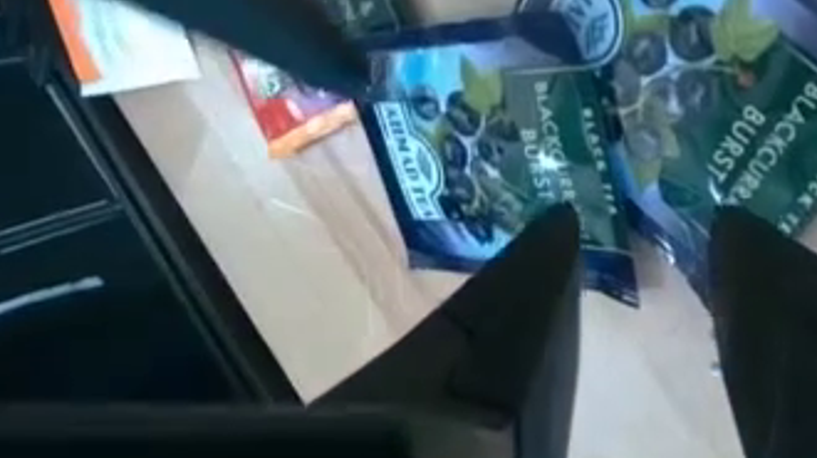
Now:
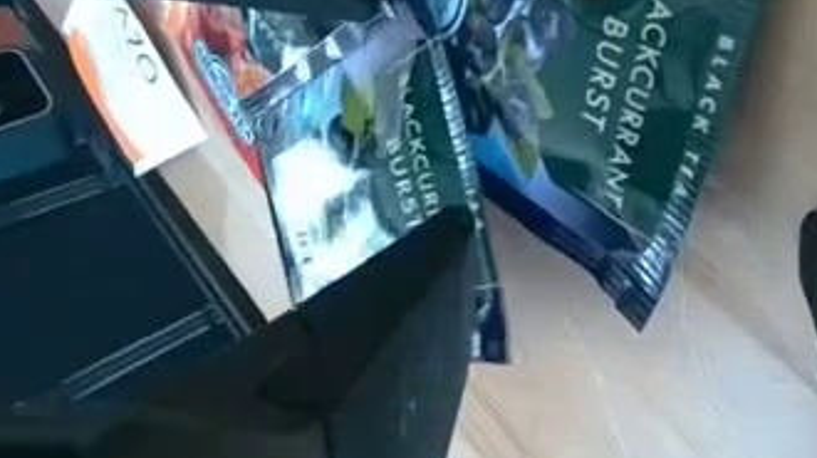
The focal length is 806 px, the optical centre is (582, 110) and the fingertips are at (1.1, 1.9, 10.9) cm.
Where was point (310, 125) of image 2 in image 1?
[425, 89]
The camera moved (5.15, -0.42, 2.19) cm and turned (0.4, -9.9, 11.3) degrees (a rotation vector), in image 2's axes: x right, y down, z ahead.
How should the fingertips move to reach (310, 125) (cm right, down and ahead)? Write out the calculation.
Same point in image 1: (425, 89)
Lens distortion: small
Corrected for the turn = (425, 89) rotated by (-0.4, 9.9, -11.3) degrees = (565, 112)
Shift in x = 565 − 310 = 255 px
Pixels from centre = 565 − 582 = -17 px
Depth = (focal length × move right − pixels from centre × move ahead) ÷ shift = (806 × 5.15 − (-17) × 2.19) ÷ 255 = (4150.9 − (-37.23)) ÷ 255 = 4188.13 ÷ 255 = 16.4 cm
Right of the camera = (x − centre x) × depth ÷ focal length = (310 − 582) × 16.4 ÷ 806 = -5.5 cm
Down from the camera = (y − centre y) × depth ÷ focal length = (125 − 110) × 16.4 ÷ 806 = 0.3 cm
From the fingertips = (right, down, depth) − fingertips = (-5.5, 0.3, 16.4) − (1.1, 1.9, 10.9) = (-6.6, -1.6, 5.5) cm
Between the fingers? no
